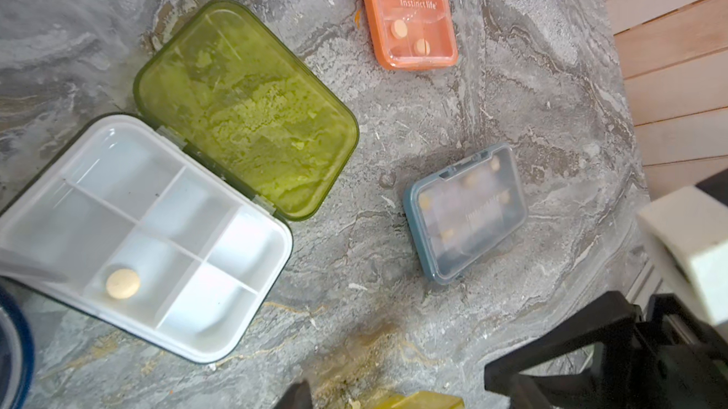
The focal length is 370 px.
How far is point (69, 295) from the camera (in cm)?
13.3
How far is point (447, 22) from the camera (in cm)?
26.2
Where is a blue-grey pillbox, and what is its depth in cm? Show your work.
Position in the image: (465, 212)
Opposite edges: (447, 167), (486, 250)
Size in pixels = sqrt((486 - 447)**2 + (250 - 167)**2) = 92 px
Physical size ~ 6.3 cm
Distance = focal length * physical size / size in pixels = 370 * 6.3 / 92 = 25.3 cm
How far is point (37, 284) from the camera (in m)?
0.13
